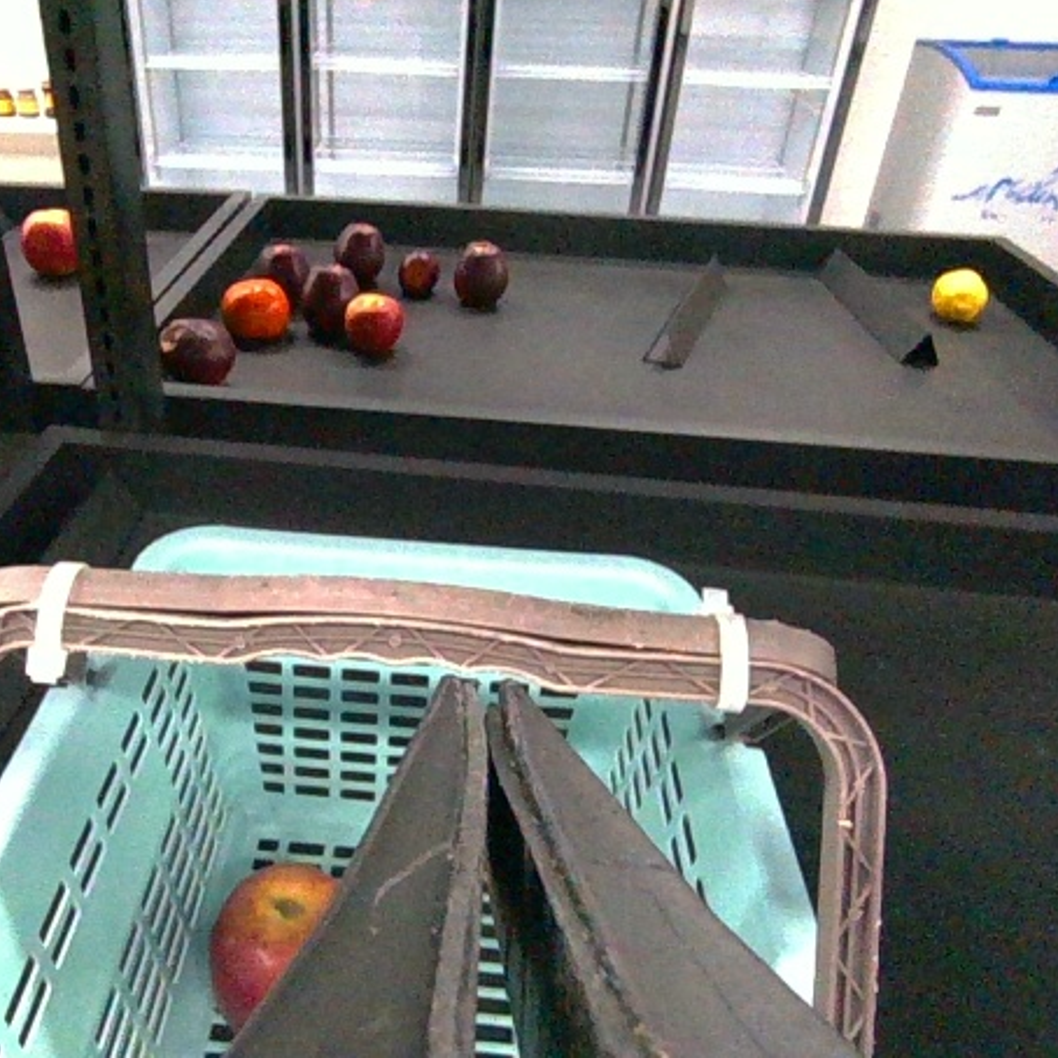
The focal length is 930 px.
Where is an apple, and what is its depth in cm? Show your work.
Pixel: (271, 912)
Opposite edges: (215, 991), (306, 865)
Apparent size = sqrt((306 - 215)^2 + (991 - 865)^2) = 155 px
Real size ≈ 7.1 cm
Distance = focal length * real size / apparent size = 930 * 7.1 / 155 = 42.6 cm
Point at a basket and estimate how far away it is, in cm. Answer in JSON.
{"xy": [157, 779], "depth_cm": 45.3}
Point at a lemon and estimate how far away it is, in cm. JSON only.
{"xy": [961, 294], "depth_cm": 126.3}
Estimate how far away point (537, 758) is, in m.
0.083
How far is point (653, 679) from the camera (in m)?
0.265
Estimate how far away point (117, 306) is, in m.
0.781
